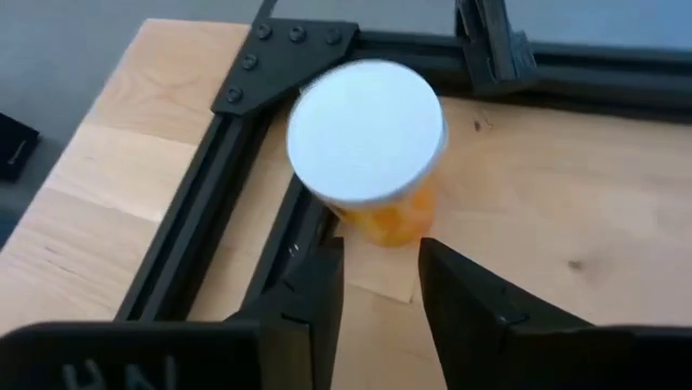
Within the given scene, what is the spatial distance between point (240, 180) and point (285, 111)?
1.83 inches

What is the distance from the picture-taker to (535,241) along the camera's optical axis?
14.0cm

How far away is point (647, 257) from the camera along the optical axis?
12.9 centimetres

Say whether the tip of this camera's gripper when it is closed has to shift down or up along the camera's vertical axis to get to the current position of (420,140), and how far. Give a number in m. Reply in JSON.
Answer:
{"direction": "up", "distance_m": 0.035}

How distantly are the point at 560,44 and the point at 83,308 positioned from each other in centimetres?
26.1

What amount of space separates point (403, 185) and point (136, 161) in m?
0.19

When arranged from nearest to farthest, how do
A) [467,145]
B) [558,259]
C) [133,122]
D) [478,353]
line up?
[478,353] → [558,259] → [467,145] → [133,122]

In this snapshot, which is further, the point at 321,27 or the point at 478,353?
the point at 321,27

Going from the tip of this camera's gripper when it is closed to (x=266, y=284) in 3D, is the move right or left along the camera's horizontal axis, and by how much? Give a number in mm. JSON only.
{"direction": "left", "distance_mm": 43}

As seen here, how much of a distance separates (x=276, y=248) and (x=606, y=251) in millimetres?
129

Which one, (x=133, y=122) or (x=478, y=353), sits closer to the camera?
(x=478, y=353)

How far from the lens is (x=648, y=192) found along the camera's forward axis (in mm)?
137

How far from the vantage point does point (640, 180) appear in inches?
5.46

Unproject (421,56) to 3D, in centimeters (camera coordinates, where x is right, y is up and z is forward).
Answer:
(3.3, 6.6, 16.3)

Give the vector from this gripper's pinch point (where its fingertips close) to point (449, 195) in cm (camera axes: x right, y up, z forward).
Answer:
(3.4, 2.0, 4.6)

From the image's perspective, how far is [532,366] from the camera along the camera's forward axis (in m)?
0.05

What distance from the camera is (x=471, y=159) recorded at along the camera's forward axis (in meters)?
0.16

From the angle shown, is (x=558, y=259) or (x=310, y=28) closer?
(x=558, y=259)

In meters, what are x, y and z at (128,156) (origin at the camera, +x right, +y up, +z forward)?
(-0.136, 0.026, 0.213)

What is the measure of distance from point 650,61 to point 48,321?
31.1 centimetres

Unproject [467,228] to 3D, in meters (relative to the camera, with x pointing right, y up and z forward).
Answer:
(0.050, -0.013, 0.149)

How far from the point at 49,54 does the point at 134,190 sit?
229.2 cm

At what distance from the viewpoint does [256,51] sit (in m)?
0.18

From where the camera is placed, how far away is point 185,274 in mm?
157

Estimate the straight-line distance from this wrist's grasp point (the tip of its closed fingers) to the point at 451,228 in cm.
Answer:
5.3

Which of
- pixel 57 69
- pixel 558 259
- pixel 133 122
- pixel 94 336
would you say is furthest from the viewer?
pixel 57 69

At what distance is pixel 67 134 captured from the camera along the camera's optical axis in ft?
5.04
